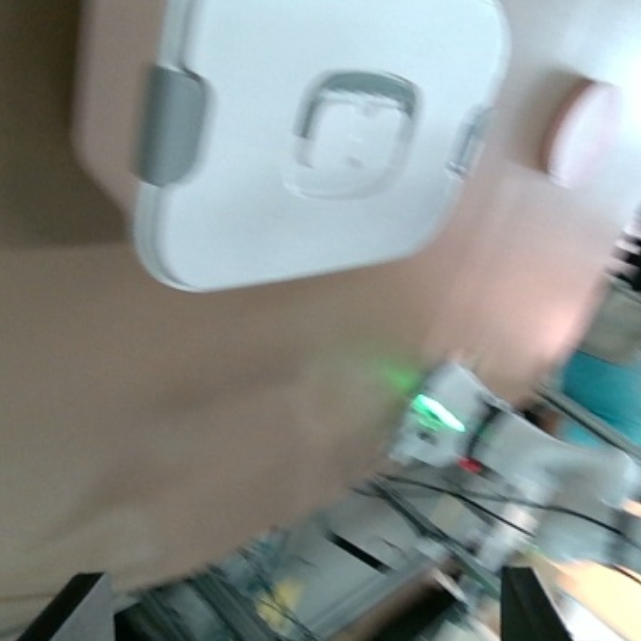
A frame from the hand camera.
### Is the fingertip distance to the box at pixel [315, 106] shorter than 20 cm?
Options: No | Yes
No

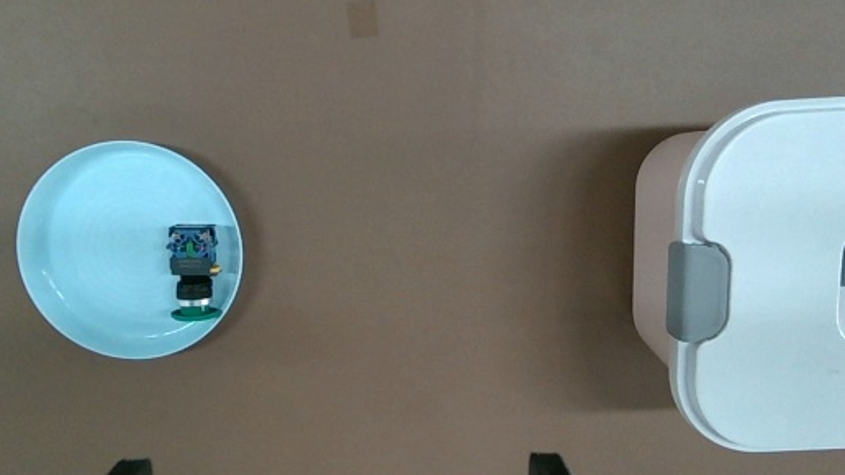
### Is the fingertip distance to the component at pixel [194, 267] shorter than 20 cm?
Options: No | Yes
No

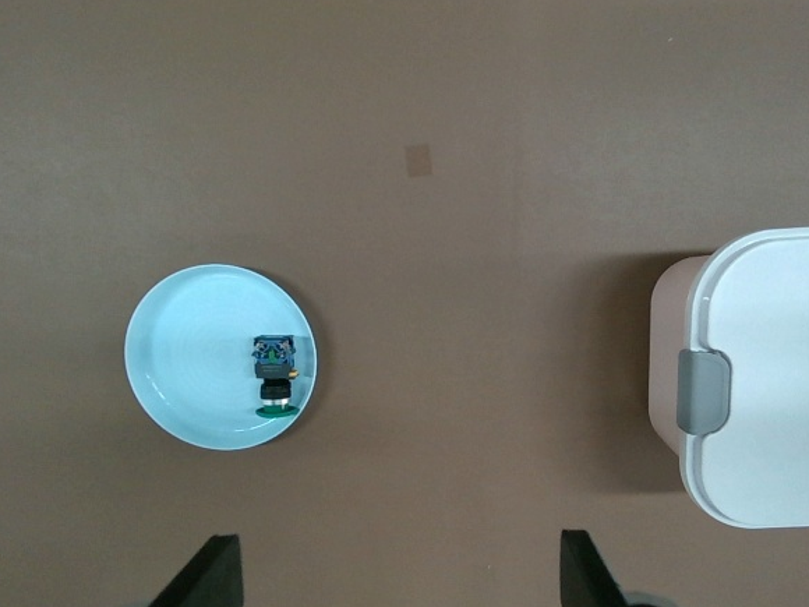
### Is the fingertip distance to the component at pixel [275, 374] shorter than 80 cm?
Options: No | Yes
Yes

